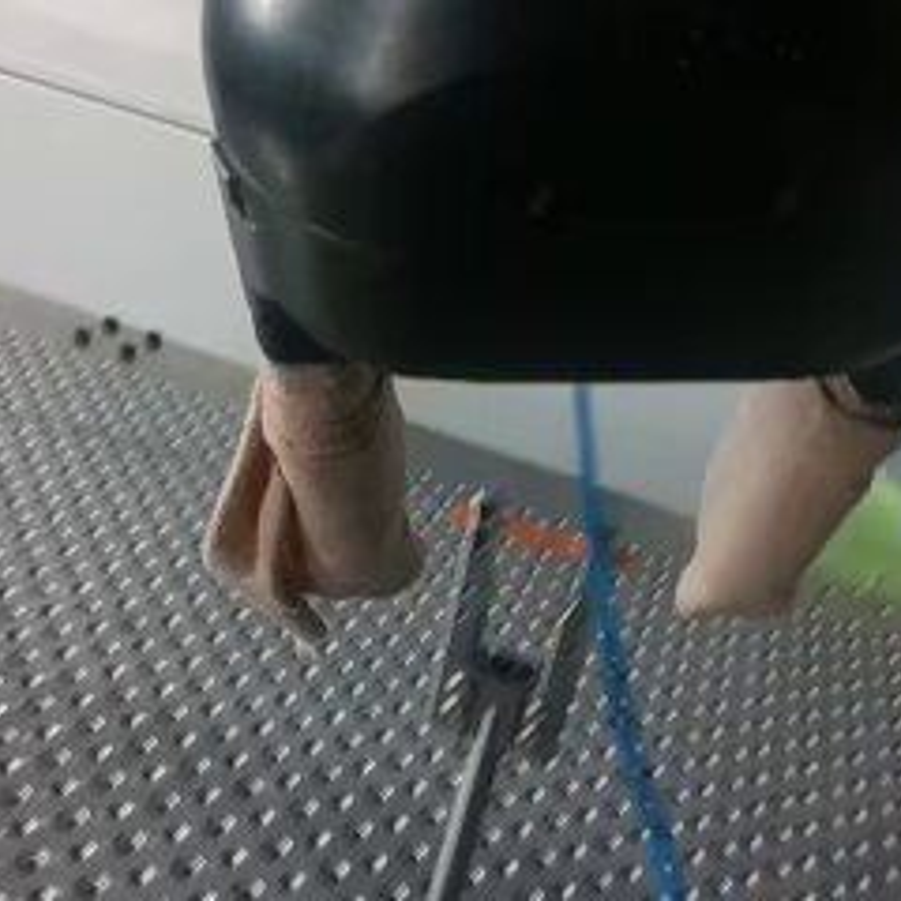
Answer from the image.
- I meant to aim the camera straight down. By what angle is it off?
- around 65°
